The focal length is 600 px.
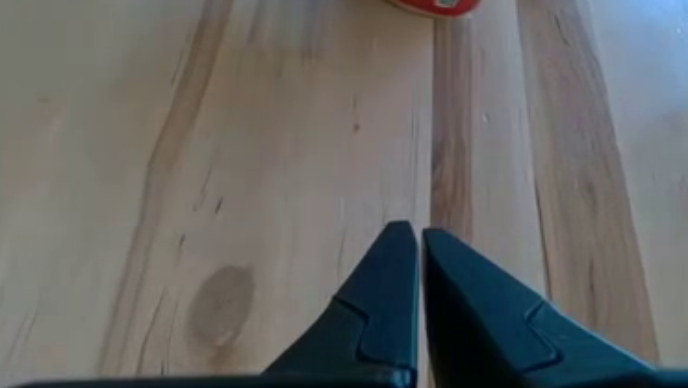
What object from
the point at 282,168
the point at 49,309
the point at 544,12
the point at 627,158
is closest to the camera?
the point at 49,309

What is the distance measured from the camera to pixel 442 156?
233 mm

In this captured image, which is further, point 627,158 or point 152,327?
point 627,158

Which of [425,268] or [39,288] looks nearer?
[425,268]

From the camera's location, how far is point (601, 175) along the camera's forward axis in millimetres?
249

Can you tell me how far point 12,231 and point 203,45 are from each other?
95 mm

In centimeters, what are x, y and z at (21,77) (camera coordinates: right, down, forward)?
(-10.9, -4.0, 20.6)

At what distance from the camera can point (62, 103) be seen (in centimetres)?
20.5

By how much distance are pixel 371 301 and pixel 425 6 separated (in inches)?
8.57

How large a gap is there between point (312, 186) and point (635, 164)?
0.481 ft

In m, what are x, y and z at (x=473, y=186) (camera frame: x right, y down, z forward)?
(0.050, -0.003, 0.230)

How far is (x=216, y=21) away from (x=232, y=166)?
68mm

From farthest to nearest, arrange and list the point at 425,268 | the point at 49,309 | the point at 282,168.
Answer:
the point at 282,168, the point at 49,309, the point at 425,268

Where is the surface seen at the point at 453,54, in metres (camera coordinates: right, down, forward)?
(0.049, -0.062, 0.263)

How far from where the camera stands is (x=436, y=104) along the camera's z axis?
24.6 cm

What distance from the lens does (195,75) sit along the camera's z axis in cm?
22.3

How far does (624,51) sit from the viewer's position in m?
0.295

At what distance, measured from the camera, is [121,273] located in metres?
0.182

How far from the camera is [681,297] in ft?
0.747

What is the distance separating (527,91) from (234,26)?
13.1cm

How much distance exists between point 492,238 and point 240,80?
0.365 ft

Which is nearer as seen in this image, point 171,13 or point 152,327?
point 152,327

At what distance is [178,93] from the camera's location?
0.218m
